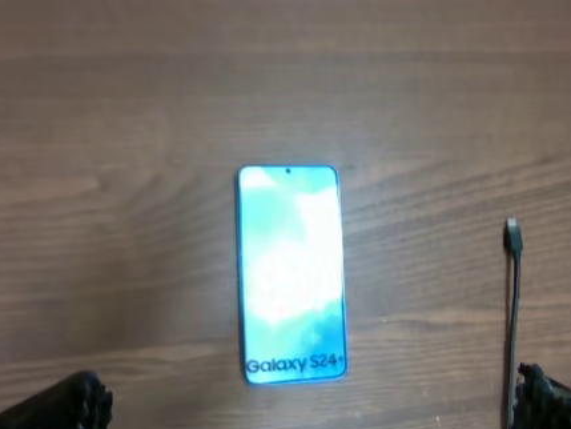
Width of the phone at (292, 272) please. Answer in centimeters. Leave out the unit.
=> 8
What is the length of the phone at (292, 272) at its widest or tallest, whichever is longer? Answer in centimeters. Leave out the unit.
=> 16
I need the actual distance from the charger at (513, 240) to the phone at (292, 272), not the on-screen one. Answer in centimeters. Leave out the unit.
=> 18
